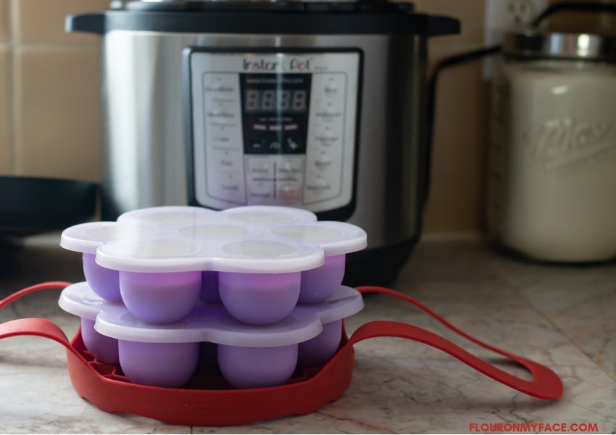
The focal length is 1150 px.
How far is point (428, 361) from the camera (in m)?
0.873
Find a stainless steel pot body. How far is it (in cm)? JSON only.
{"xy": [164, 123], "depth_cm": 95.5}
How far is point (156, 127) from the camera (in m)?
0.958
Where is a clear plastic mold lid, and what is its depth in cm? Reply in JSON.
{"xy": [214, 241], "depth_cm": 78.2}
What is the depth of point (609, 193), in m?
1.126
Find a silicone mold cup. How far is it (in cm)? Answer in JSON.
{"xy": [259, 296], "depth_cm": 74.0}
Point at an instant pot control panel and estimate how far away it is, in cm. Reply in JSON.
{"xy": [273, 128], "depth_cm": 95.1}
